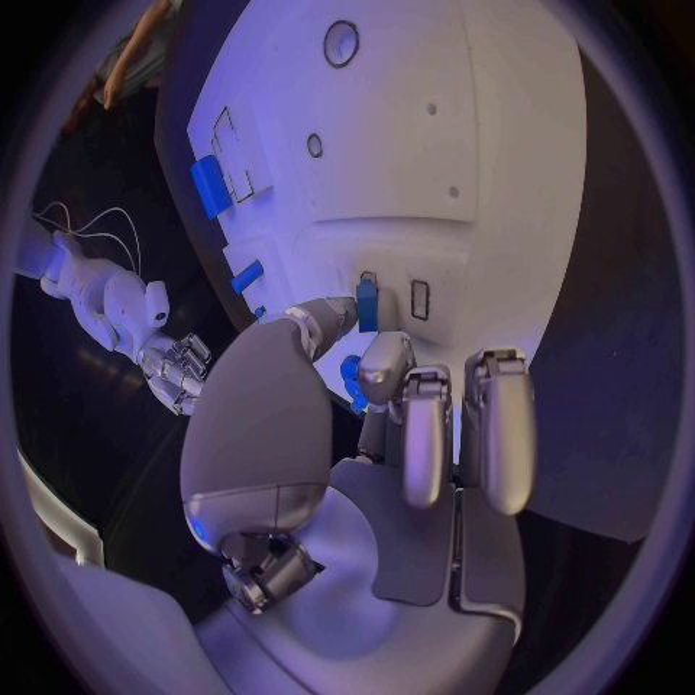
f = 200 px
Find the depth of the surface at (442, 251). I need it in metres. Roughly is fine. 0.10
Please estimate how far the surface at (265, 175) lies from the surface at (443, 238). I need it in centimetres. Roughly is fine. 14
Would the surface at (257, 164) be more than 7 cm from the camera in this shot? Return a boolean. True
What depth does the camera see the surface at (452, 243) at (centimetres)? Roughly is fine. 9
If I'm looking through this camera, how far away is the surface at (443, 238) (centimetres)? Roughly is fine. 9
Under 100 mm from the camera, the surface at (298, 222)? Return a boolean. False
